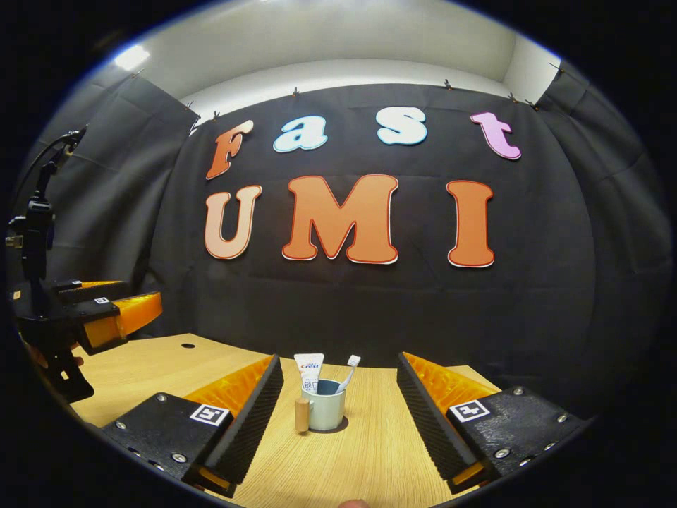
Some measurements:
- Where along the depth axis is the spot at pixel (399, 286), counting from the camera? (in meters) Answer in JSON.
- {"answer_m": 0.642}
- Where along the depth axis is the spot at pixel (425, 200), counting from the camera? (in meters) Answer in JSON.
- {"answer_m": 0.653}
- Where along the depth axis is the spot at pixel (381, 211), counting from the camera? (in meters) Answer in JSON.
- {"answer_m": 0.673}
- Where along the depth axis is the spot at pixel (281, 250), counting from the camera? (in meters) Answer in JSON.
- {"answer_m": 0.737}
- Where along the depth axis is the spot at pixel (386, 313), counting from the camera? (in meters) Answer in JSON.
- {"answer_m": 0.645}
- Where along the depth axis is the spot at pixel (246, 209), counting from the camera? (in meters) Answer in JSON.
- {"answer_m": 0.799}
